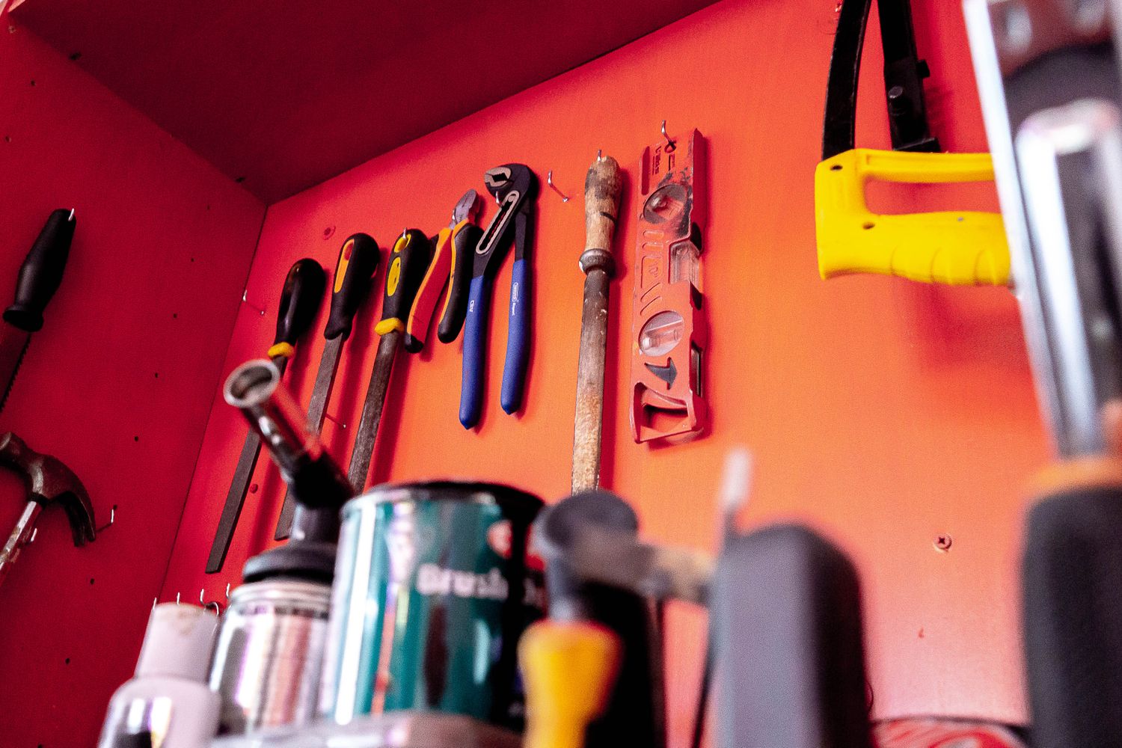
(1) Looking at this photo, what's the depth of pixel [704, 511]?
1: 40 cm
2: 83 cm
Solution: 2
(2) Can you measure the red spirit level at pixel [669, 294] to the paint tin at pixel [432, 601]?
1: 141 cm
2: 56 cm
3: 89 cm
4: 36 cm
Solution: 4
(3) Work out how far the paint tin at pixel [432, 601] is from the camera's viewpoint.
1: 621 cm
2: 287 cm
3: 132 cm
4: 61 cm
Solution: 4
